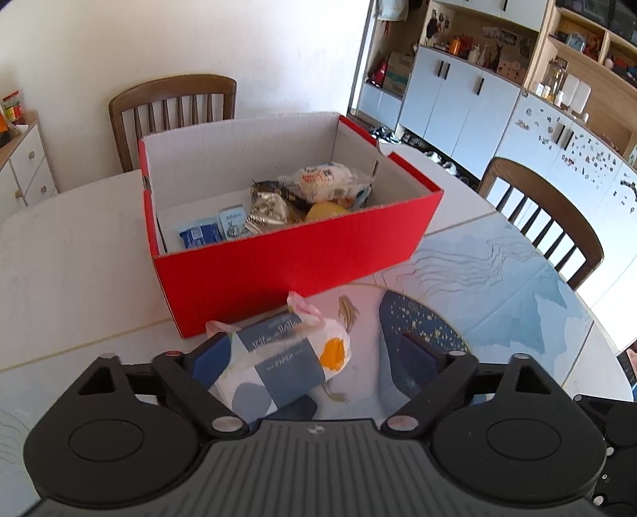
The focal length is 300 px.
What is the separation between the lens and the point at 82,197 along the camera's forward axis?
0.363m

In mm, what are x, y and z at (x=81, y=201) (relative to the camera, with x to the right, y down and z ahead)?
(-372, -101, 357)

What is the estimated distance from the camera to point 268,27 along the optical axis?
0.823 meters

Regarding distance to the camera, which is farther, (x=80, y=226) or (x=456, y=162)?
(x=456, y=162)

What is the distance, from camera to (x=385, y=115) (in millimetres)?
2603

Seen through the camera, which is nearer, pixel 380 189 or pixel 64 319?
pixel 64 319

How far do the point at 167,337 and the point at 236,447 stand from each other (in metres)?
0.236

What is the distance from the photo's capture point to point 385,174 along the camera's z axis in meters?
0.358

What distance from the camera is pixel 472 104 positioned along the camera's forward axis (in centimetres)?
177.3

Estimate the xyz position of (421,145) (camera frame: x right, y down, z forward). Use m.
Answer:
(0.957, -1.093, 2.451)

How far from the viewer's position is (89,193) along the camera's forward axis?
1.219ft

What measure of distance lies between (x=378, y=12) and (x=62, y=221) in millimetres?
3077

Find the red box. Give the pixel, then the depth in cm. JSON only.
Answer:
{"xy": [287, 271], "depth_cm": 24.9}

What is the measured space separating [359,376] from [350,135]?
1.032ft

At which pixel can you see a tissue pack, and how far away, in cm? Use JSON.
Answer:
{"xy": [278, 365], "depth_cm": 20.9}

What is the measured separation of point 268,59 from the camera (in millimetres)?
924

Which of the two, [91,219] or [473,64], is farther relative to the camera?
[473,64]

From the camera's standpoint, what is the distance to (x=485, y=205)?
519 millimetres

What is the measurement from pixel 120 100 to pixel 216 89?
1.124 feet
